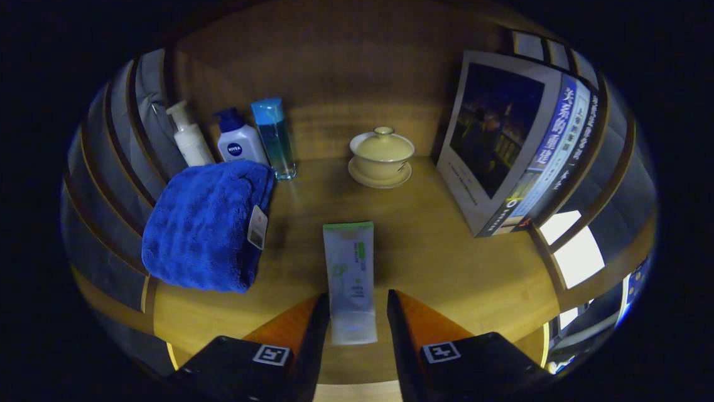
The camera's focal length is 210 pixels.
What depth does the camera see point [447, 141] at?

292 mm.

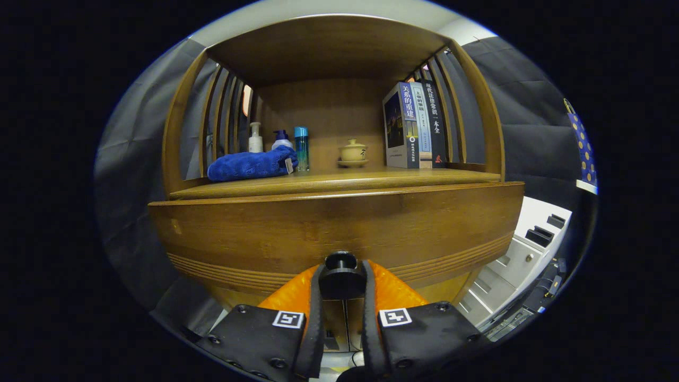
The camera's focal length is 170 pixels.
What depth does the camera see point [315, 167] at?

563 mm.

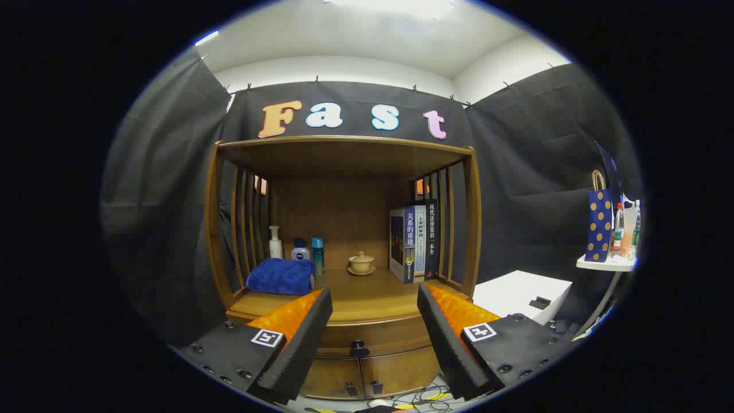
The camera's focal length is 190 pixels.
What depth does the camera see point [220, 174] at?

312 mm.

